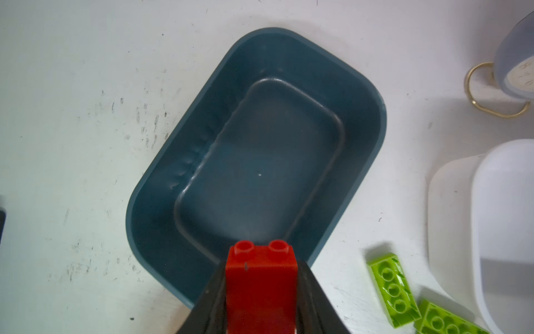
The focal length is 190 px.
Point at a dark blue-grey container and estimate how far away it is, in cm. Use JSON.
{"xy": [260, 161], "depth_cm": 23.0}
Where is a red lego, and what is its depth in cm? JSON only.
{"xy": [261, 277], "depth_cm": 7.8}
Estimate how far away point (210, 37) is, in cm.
25.4
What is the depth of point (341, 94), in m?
0.198
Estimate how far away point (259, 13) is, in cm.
25.4
